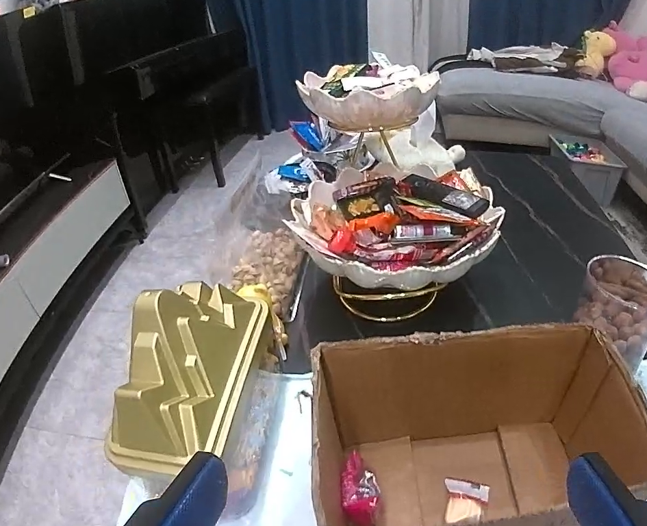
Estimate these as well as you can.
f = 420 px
The nearer to the camera, of the spot at pixel (268,73) and the spot at pixel (589,145), is the spot at pixel (589,145).
Relative to the camera, the spot at pixel (113,118) sits at a depth of 1.4 m.
The spot at pixel (389,88) has a depth from the camera of 0.5 m.
In camera coordinates, the spot at pixel (274,112) has a depth of 2.6 m.
The spot at pixel (92,490) lies at roughly 0.8 m from the camera.
The spot at pixel (299,78) has a depth from the camera of 2.4 m.
The estimated distance from the spot at pixel (92,490) to the spot at pixel (268,73) is 2.3 m.
